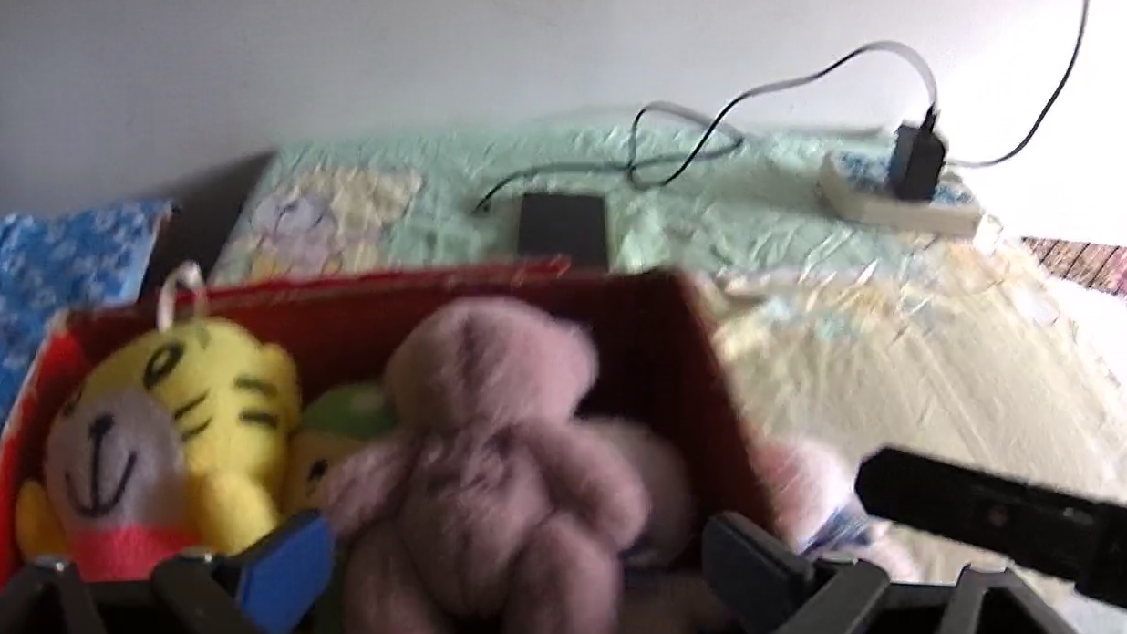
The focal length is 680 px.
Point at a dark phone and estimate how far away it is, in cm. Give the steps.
Position in the image: (557, 223)
Edges: (518, 226), (606, 233)
Size in pixels = sqrt((606 - 518)**2 + (233 - 226)**2) = 88 px
Actual size ~ 6.8 cm
Distance from the camera = focal length * actual size / size in pixels = 680 * 6.8 / 88 = 52.5 cm
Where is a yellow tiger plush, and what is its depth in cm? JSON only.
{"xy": [172, 438], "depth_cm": 20.2}
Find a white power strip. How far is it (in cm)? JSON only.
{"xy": [851, 178], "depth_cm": 55.9}
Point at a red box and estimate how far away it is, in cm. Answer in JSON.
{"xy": [664, 376], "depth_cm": 30.3}
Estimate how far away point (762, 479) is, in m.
0.209
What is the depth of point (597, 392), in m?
0.323
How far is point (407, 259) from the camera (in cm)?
50.2
